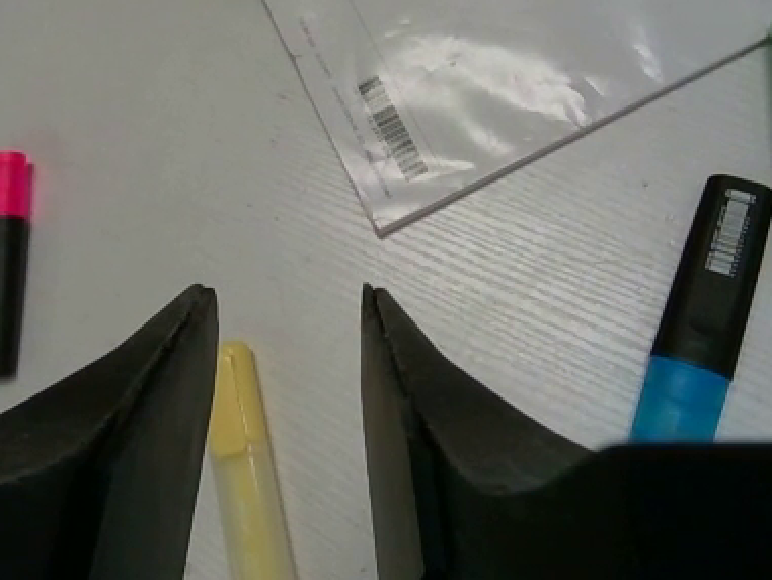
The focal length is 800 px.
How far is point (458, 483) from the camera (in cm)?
6.1
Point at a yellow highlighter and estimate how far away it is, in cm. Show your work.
Position in the image: (264, 572)
Edges: (220, 508), (278, 497)
Size in the image = sqrt((278 - 220)^2 + (508 - 497)^2) = 59 px
Actual size ≈ 2.3 cm
Distance from the camera = focal length * actual size / size in the image = 800 * 2.3 / 59 = 31.2 cm
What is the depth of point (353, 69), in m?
0.352
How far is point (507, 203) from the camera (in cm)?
32.0
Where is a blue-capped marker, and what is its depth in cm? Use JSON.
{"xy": [710, 303], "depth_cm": 27.8}
